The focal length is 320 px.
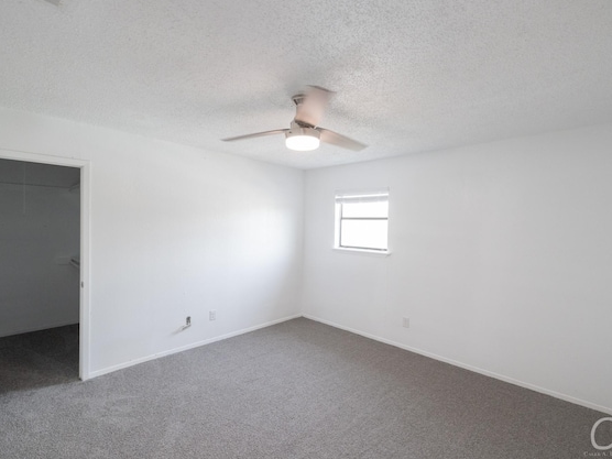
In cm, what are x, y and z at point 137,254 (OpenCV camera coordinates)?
(-171, 26, 328)

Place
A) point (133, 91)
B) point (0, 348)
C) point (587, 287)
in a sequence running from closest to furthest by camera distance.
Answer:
point (133, 91) < point (587, 287) < point (0, 348)

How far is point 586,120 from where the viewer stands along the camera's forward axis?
96.3 inches

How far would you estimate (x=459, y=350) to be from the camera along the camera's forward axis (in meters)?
3.35

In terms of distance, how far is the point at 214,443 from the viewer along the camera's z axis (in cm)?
216

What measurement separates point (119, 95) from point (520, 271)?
3.63 m

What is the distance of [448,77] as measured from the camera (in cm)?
182

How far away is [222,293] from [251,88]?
2.69m

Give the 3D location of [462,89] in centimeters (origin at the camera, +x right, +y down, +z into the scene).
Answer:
(99, -88, 197)

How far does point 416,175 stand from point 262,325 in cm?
284

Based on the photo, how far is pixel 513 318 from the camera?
9.80ft

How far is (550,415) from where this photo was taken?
247cm

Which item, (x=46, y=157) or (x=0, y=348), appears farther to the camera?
(x=0, y=348)

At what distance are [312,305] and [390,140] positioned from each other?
281cm

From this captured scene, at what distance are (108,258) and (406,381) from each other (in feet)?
10.1

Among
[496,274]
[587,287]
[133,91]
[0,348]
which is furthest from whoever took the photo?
[0,348]

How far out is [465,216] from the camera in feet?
10.9

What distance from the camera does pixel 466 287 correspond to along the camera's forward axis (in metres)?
3.29

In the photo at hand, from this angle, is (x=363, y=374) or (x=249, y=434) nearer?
(x=249, y=434)

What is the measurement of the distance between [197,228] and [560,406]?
3863 millimetres

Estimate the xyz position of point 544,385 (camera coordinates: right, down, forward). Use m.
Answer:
(2.14, 1.40, 2.81)

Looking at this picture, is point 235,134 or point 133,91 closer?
point 133,91

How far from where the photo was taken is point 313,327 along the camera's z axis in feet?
14.8
